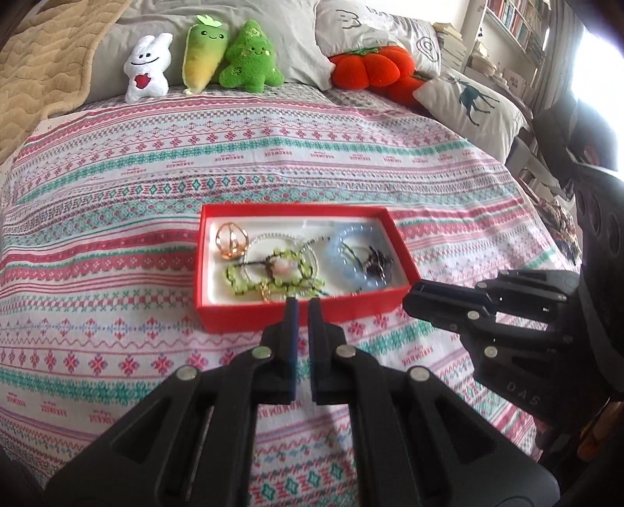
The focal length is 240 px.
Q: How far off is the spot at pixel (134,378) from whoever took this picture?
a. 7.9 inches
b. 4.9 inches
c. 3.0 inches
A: b
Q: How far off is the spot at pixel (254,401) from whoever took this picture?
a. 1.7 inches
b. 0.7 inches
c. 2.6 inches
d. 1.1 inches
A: c
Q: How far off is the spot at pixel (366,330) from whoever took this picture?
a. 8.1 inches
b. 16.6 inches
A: a
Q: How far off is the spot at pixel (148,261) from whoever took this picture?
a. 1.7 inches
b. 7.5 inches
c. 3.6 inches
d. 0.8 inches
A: b
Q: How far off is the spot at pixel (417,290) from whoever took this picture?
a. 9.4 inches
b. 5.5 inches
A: b
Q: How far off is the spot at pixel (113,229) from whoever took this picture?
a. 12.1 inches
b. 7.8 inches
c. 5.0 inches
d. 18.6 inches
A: b
